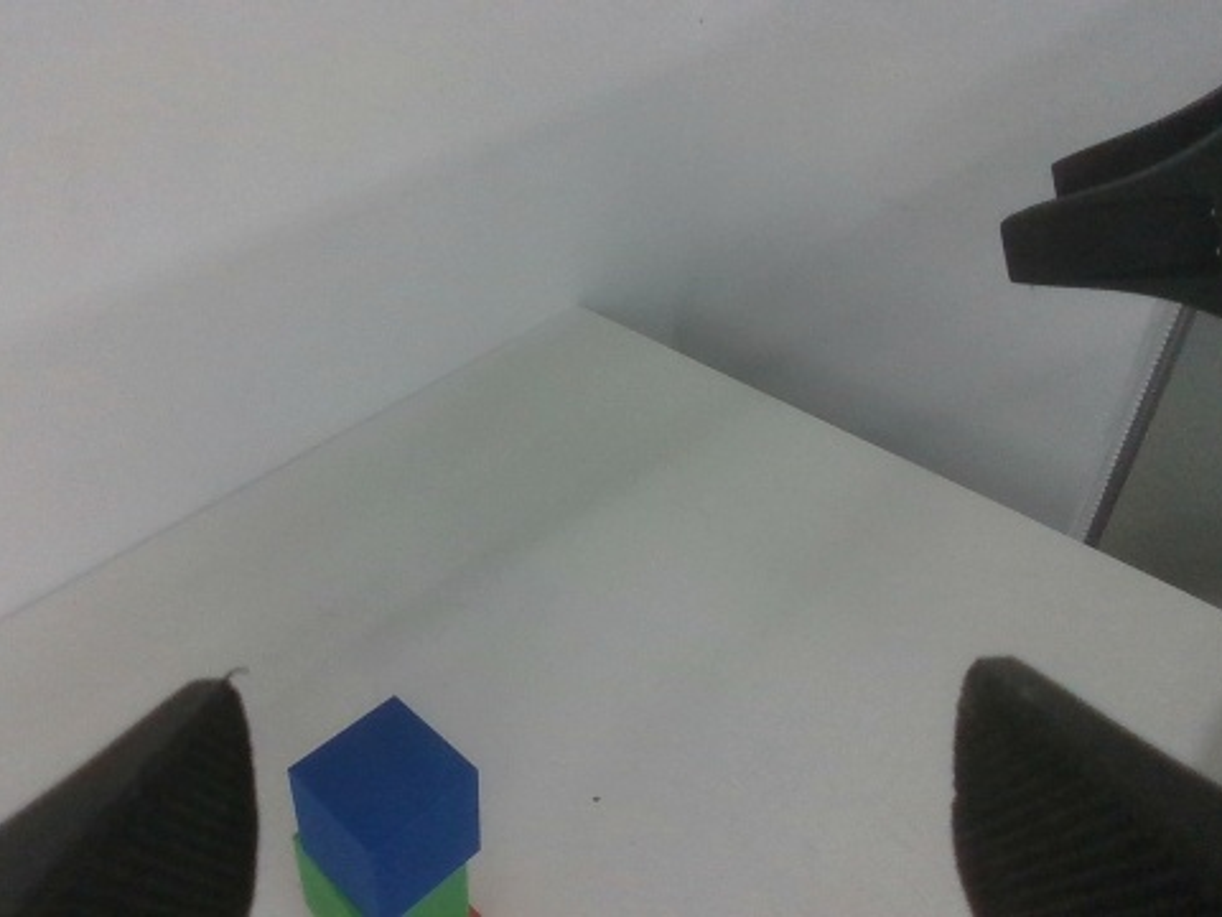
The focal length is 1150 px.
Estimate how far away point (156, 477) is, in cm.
73.0
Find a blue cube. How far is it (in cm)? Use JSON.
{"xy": [388, 796], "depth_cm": 42.1}
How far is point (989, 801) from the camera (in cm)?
10.9
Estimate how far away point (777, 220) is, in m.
0.987
